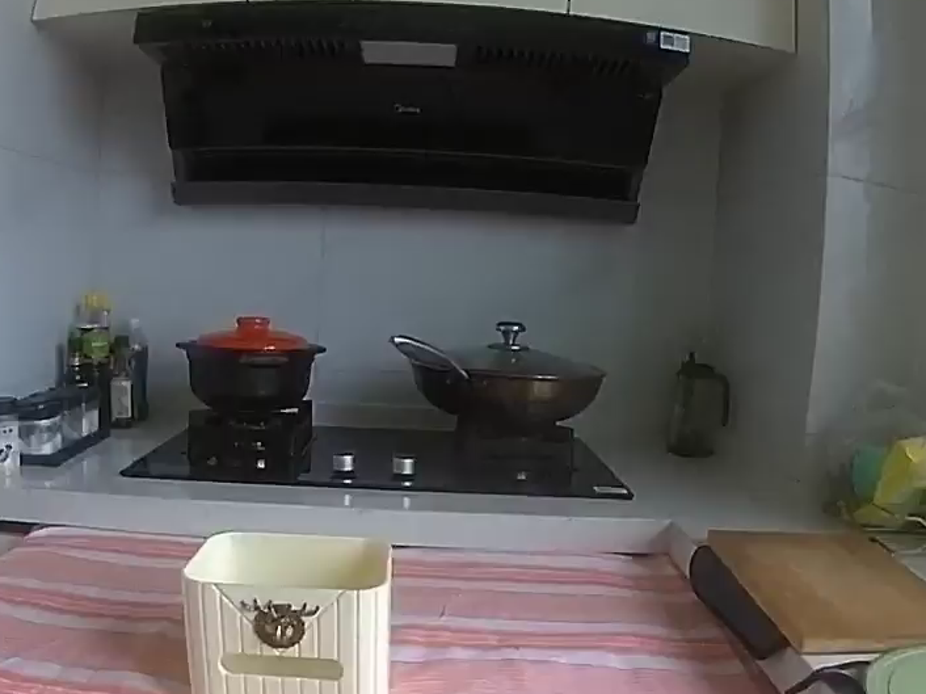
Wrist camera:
Say someone nudges the red-lidded pot at pixel column 247, row 369 straight away from the middle of the picture. Would it slide right or left?

left

Measured horizontally, which side edge of the photo is a shorter distance from the wooden cutting board at pixel column 837, row 593: left or right?

right

If air were blown at the stove at pixel column 283, row 445 from the outside inward toward the photo's middle, which way would the stove at pixel column 283, row 445 be pushed, left or right?

right

